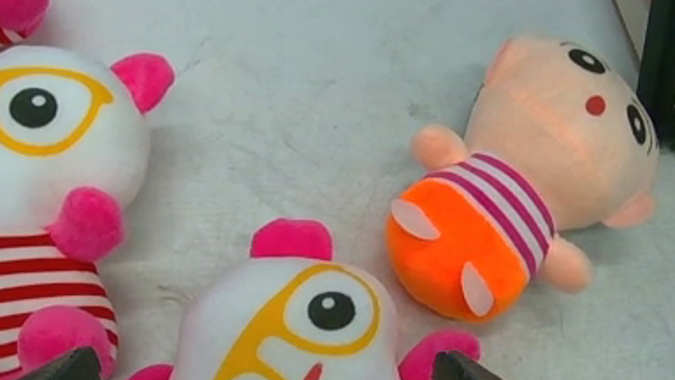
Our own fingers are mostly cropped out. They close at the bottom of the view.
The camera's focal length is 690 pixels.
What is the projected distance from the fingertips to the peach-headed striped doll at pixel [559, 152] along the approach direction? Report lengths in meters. 0.194 meters forward.
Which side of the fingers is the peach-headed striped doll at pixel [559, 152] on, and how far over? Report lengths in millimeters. 138 millimeters to the right, approximately.
